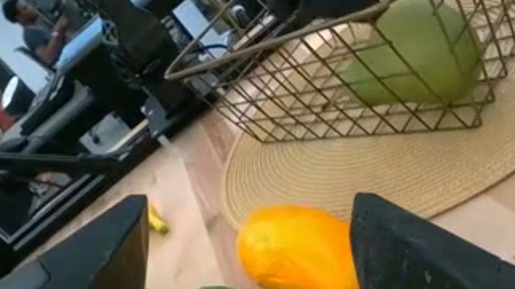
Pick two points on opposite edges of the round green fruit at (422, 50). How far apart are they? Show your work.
Actual size ≈ 8.2 cm
Endpoints: (358, 52), (480, 49)
Size in the image = √((480 − 358)² + (52 − 49)²) = 122 px
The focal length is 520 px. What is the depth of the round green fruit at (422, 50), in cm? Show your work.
Distance from the camera = focal length × actual size ÷ size in the image = 520 × 8.2 ÷ 122 = 35.0 cm
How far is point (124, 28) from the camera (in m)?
0.688
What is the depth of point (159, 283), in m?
0.480
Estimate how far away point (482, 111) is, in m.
0.368
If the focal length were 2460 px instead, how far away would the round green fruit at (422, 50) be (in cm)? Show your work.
Distance from the camera = focal length × actual size ÷ size in the image = 2460 × 8.2 ÷ 122 = 165.3 cm
